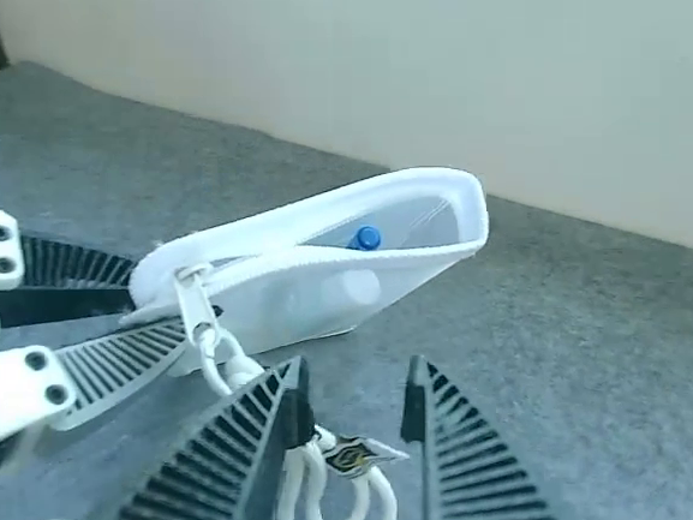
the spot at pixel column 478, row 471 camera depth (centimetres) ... 9
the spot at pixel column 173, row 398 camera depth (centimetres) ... 33
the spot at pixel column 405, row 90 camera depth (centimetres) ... 52
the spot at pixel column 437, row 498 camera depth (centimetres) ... 8
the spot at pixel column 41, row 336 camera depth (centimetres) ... 36
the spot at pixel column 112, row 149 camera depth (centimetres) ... 54
